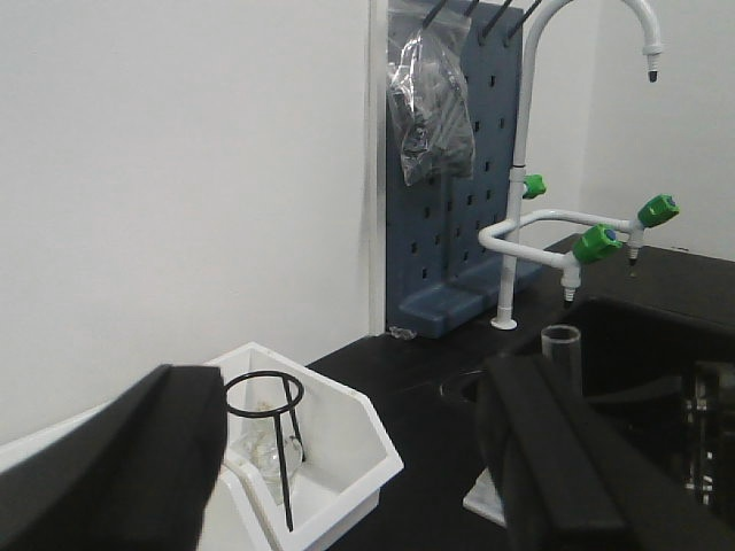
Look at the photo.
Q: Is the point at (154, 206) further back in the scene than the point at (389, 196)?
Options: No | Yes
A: No
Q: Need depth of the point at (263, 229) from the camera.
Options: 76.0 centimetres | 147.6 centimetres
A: 76.0 centimetres
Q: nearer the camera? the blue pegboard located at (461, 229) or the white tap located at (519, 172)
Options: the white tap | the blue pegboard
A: the white tap
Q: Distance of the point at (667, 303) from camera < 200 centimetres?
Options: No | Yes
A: Yes
